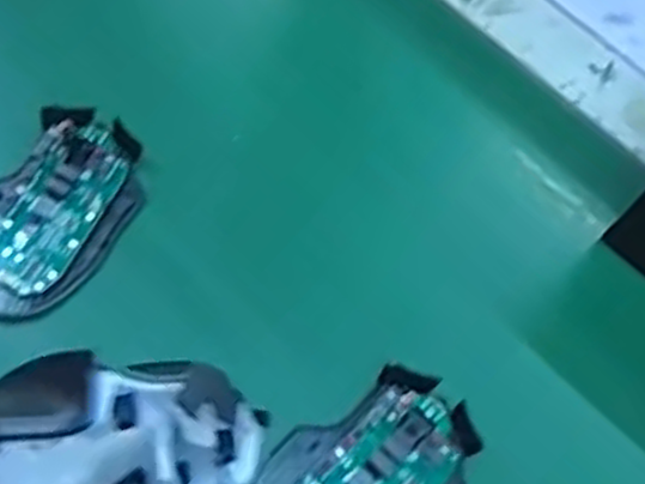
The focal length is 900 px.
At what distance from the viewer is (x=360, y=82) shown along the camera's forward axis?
78.5 centimetres

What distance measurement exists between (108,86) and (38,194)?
31.7 centimetres

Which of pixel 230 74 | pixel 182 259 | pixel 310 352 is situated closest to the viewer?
pixel 230 74

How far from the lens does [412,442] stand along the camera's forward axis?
425 mm

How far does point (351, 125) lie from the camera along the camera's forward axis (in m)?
0.811

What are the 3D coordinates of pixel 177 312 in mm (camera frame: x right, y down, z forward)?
(-140, 67, 858)

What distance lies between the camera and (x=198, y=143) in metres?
0.776

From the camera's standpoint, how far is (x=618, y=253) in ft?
1.592

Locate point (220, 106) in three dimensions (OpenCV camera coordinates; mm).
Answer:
(-88, -117, 765)

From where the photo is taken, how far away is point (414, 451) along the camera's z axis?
0.420m

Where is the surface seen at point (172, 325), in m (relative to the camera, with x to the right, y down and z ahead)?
(-0.145, 0.080, 0.860)

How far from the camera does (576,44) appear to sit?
546mm

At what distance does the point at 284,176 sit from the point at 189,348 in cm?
19.6

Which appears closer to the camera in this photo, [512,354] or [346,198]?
[512,354]

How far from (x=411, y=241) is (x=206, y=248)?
0.200 meters

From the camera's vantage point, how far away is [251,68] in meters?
0.750

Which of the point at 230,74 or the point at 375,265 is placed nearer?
the point at 230,74

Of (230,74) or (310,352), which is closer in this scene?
(230,74)

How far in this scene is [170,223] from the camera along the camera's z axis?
2.661 ft

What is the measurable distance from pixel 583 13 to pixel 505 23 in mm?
51

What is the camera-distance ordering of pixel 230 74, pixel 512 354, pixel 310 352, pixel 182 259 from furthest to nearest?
1. pixel 310 352
2. pixel 182 259
3. pixel 230 74
4. pixel 512 354

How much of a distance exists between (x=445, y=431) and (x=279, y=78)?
1.374ft

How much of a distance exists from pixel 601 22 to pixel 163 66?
360 mm
